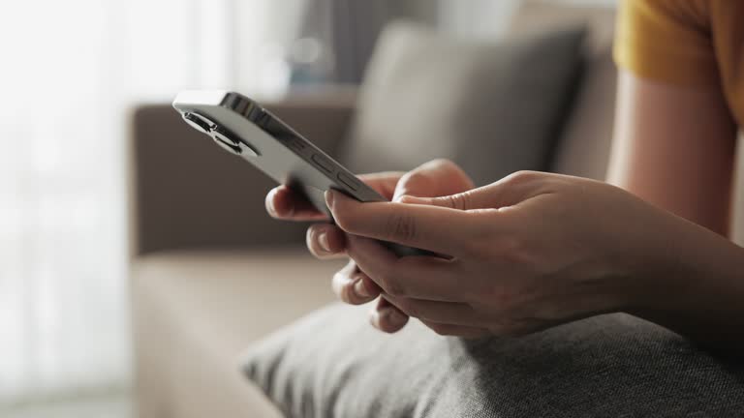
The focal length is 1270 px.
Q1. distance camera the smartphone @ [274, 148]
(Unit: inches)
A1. 22.9

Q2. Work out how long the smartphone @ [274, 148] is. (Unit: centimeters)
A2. 13.5

